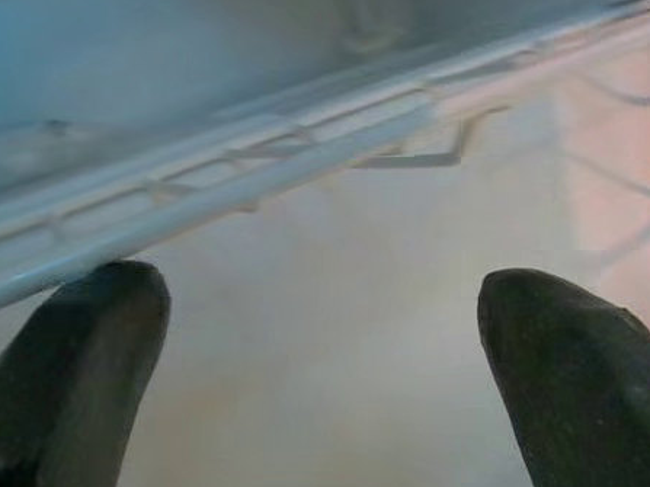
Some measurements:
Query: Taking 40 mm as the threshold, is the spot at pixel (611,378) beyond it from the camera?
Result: yes
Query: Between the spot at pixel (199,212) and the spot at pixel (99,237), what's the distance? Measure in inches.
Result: ~0.7 in
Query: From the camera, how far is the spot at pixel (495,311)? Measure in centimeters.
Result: ~9.8 cm
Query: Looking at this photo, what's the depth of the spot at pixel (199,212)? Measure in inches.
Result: ~3.9 in
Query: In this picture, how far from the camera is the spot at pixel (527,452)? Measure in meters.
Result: ~0.087 m
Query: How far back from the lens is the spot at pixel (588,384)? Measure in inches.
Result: ~2.8 in
